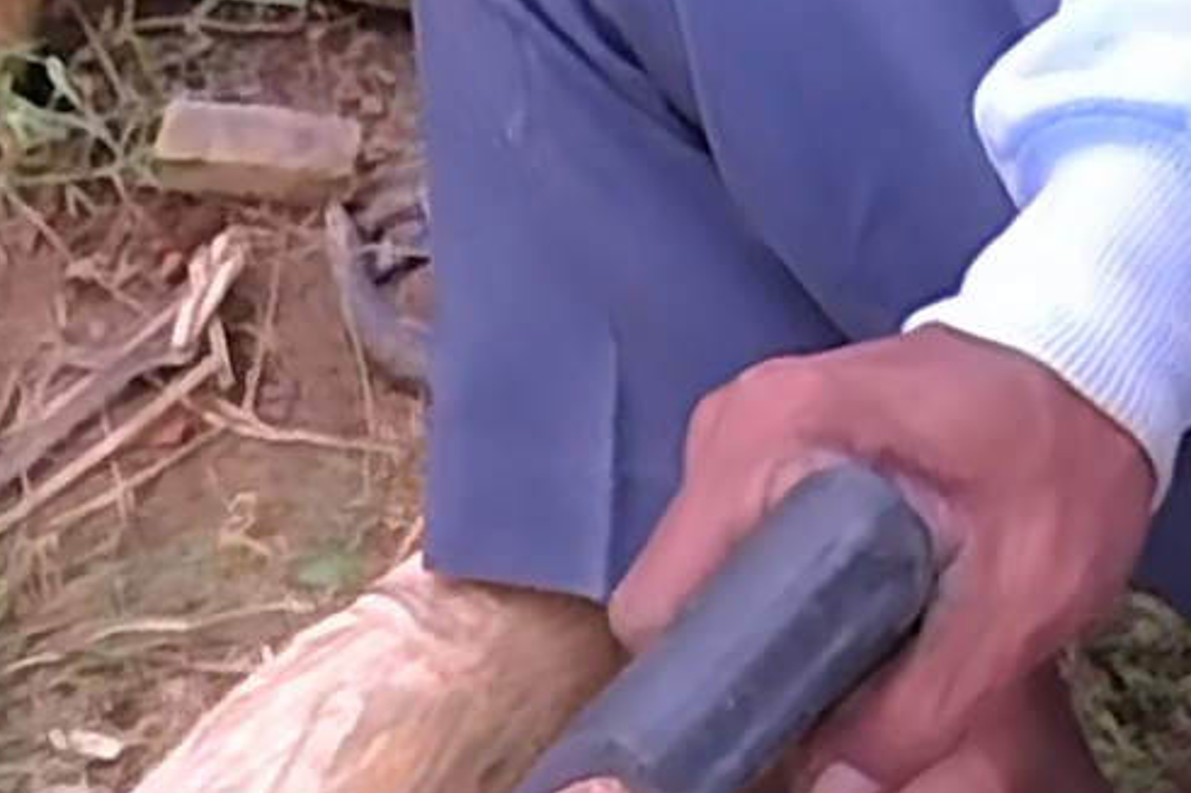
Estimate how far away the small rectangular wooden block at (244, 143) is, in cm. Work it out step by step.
Edge pixels: (154, 140), (357, 163)
Real size ≈ 9.2 cm
Apparent size = sqrt((357 - 154)^2 + (163 - 140)^2) = 204 px
Focal length ≈ 1820 px
Depth = focal length * real size / apparent size = 1820 * 9.2 / 204 = 82.1 cm
